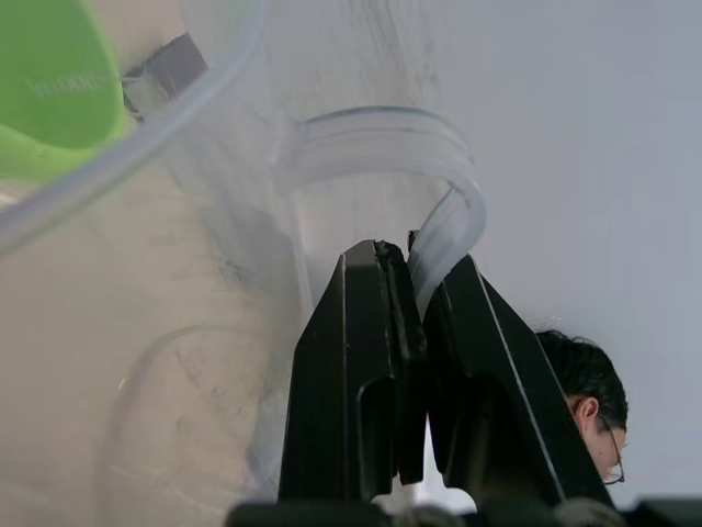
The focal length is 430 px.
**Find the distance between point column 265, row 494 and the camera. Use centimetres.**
around 25.1 centimetres

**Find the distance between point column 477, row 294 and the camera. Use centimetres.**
around 6.6 centimetres

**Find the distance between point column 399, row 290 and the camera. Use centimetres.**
around 6.8 centimetres

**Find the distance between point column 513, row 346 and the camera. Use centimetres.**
around 6.1 centimetres

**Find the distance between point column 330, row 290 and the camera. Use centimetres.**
around 6.9 centimetres

